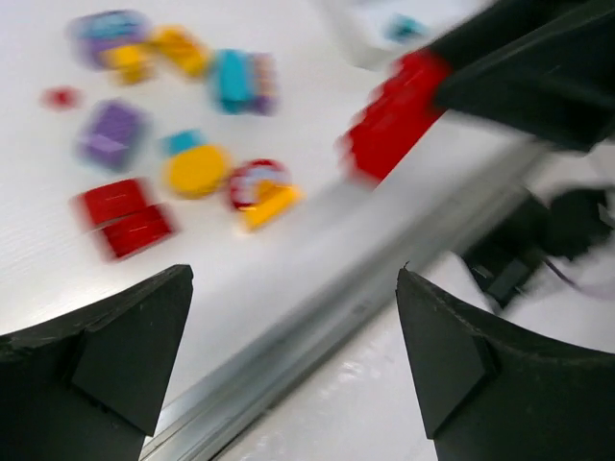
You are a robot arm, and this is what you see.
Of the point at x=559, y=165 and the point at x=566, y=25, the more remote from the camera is the point at x=559, y=165.
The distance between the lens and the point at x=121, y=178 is 367 mm.
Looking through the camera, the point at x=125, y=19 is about 371 mm away.
